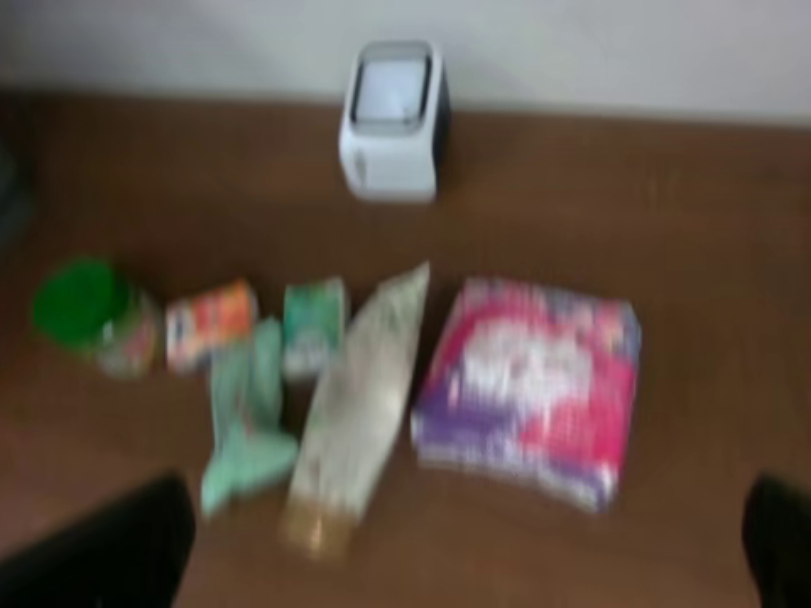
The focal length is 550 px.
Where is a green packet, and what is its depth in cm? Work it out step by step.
Pixel: (315, 303)
Edge pixels: (283, 328), (343, 328)
Apparent size = 343 - 283 = 60 px
Physical size ≈ 5.0 cm
Distance from the camera = focal length · physical size / apparent size = 550 · 5.0 / 60 = 45.8 cm
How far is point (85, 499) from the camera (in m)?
0.417
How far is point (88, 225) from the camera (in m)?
0.584
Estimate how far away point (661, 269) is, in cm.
44.9
